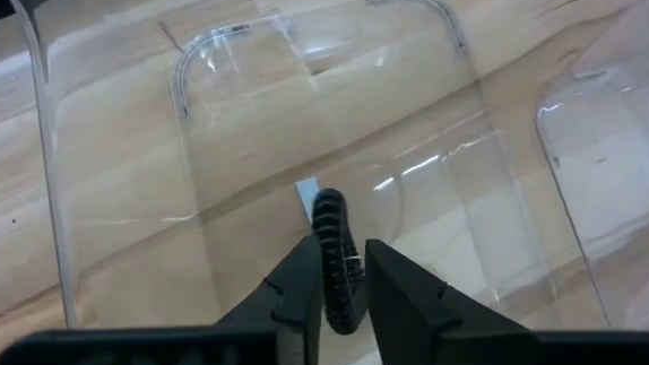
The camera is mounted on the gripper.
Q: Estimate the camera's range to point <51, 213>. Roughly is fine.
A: 6 in
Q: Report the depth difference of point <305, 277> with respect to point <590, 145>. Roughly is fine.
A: -4 in
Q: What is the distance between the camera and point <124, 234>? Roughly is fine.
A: 6 in
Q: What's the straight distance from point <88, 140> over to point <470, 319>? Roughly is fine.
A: 7 in
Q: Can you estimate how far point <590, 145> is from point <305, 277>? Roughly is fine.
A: 7 in
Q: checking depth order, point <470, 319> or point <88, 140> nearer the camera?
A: point <470, 319>
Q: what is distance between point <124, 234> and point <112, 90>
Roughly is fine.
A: 3 in
